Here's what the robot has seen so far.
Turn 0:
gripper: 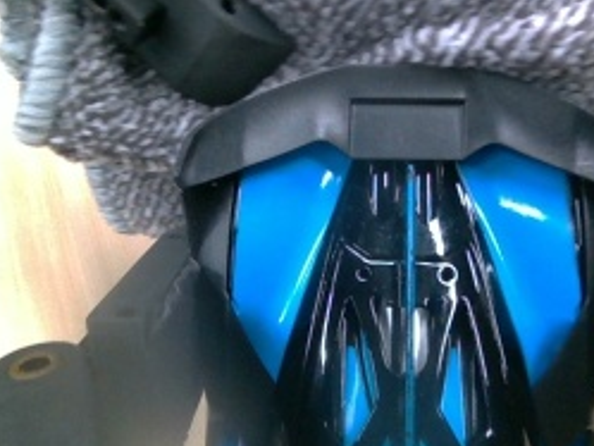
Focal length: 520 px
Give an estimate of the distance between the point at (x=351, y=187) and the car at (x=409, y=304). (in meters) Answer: 0.019
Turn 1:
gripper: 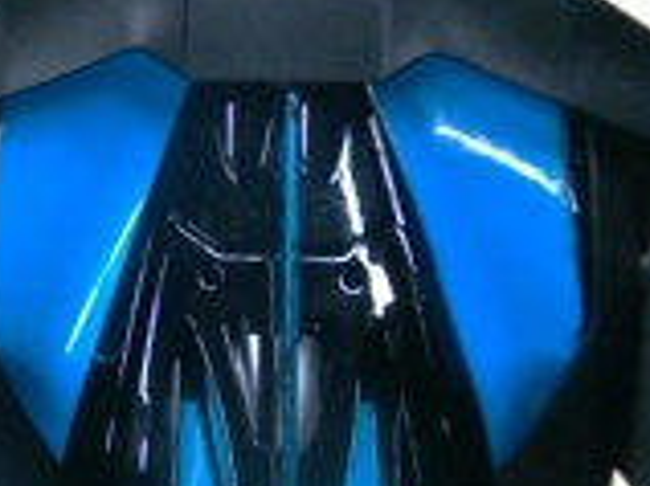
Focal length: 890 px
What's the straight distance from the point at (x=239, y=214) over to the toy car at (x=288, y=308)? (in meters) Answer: 0.009
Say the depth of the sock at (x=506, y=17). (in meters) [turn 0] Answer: 0.075
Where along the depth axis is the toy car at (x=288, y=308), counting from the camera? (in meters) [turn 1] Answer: 0.075
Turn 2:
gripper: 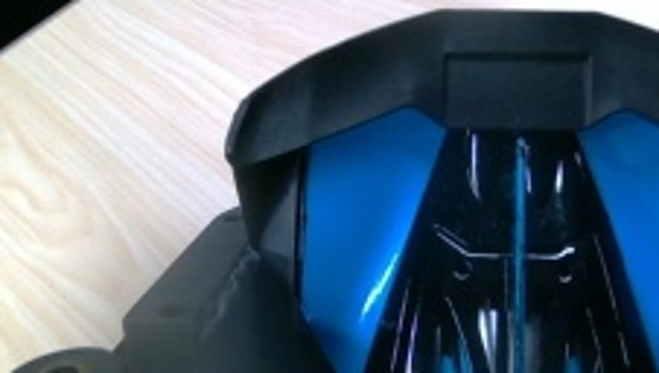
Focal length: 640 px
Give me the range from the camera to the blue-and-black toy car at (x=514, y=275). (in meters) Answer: 0.072
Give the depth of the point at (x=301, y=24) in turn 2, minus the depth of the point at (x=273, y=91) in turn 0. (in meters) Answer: 0.352
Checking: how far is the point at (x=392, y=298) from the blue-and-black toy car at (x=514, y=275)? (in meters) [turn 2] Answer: 0.015
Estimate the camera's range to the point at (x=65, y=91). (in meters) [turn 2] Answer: 0.470
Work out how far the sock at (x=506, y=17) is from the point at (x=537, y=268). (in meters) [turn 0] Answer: 0.038
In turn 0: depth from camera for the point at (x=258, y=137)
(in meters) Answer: 0.075
